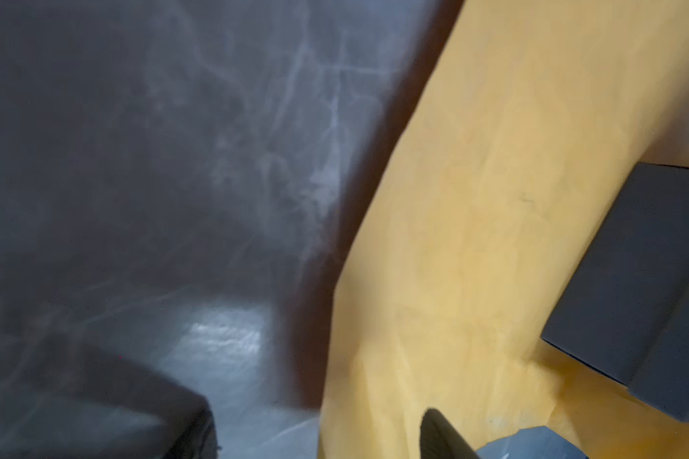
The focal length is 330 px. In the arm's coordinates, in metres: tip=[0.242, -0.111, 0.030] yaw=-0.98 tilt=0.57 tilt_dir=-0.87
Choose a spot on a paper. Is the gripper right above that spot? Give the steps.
Paper: pixel (563, 85)
Going straight down, the gripper lands at: (293, 385)
Error right in the picture ≈ 0.115 m
Error up in the picture ≈ 0.085 m
Picture right, in the arm's axes = (cos(yaw), sin(yaw)) = (cos(-0.98), sin(-0.98)) = (0.557, -0.830)
Picture up, in the arm's axes = (-sin(yaw), cos(yaw)) = (0.830, 0.557)
Move = error right * picture right + error up * picture up = 0.115 * (0.557, -0.830) + 0.085 * (0.830, 0.557) = (0.135, -0.048) m
New position = tip + move = (0.242, -0.111) + (0.135, -0.048) = (0.377, -0.159) m
Length of the move = sqrt(0.135^2 + (-0.048)^2) = 0.143 m
Lined up (within 0.02 m)? 0.143 >= 0.02, so no
